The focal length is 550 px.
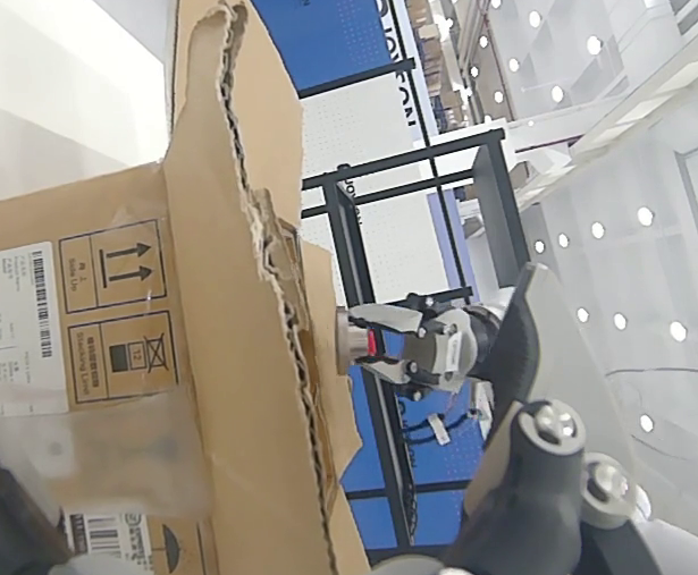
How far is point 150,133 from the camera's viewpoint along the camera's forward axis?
590 millimetres

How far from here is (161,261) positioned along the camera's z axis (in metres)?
0.202

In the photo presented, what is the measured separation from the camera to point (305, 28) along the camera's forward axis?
11.245ft

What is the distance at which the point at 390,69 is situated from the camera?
3.378 metres

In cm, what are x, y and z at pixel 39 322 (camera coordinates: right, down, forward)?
(-12.8, 1.6, 21.0)

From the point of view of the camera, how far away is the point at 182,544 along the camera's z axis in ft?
0.640

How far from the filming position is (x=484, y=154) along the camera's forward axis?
1159 millimetres

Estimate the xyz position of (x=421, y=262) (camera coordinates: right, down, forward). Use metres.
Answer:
(0.437, -0.155, 3.442)

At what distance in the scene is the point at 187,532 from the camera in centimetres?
19.4

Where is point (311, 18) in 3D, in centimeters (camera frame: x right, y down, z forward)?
(-23.1, -174.9, 341.8)

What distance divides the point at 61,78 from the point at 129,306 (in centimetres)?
32.1

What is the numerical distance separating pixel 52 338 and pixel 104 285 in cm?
3.3

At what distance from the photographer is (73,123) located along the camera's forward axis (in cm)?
42.4

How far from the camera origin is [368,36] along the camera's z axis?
338.5cm
